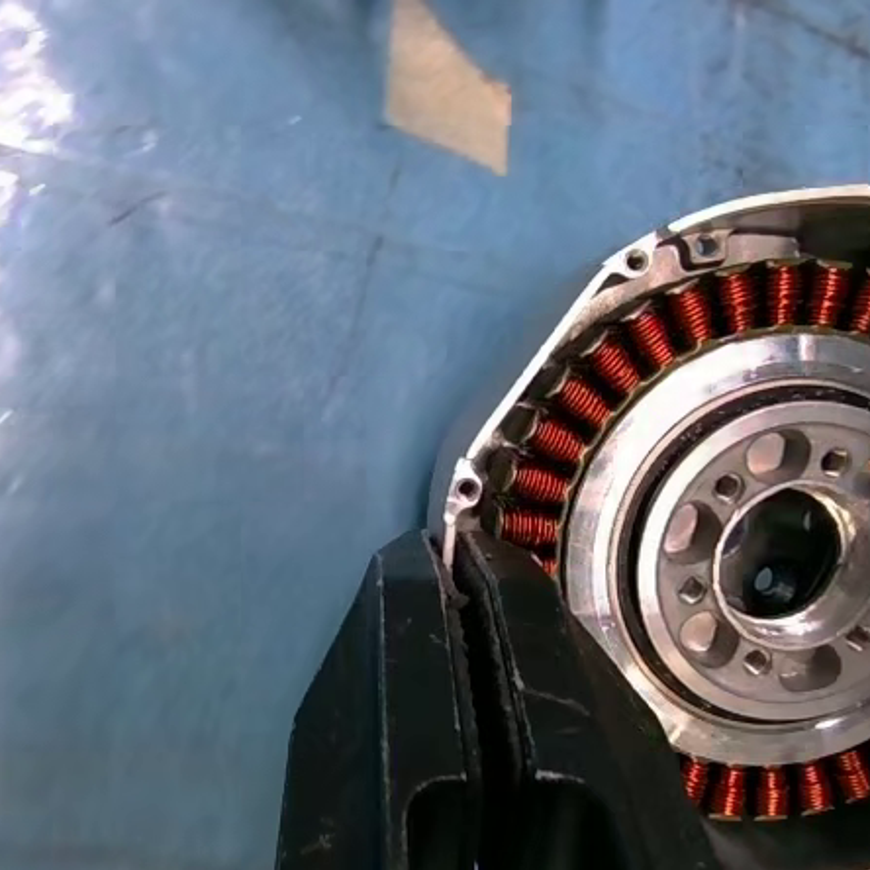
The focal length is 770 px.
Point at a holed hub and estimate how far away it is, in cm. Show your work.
Location: (774, 553)
Edges: (797, 402), (797, 720)
Size in the image = 720 - 402 = 318 px
Physical size: about 4.6 cm
Distance from the camera = focal length * physical size / size in the image = 770 * 4.6 / 318 = 11.1 cm
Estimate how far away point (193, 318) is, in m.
0.111
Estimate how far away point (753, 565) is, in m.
0.115
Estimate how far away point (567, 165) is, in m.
0.139
